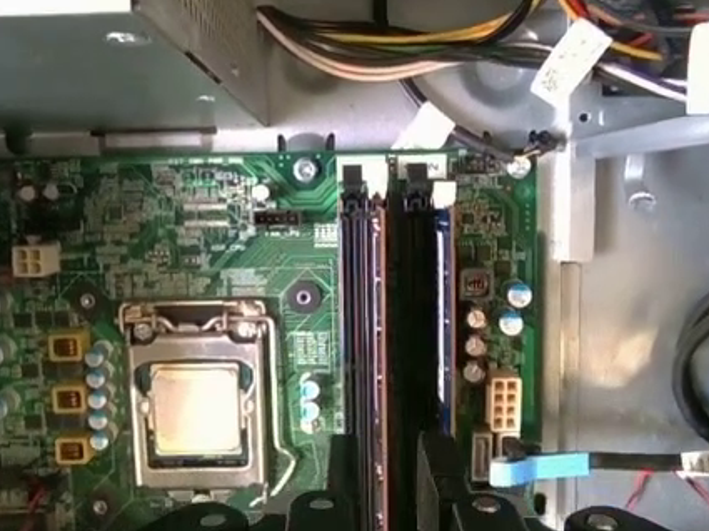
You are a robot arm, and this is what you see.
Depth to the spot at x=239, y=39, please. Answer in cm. 17 centimetres.
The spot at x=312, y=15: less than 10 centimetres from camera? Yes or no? No.
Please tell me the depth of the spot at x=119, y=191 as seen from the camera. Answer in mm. 222 millimetres.
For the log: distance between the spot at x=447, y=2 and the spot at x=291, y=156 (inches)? 3 inches.
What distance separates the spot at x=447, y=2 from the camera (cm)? 23 centimetres.
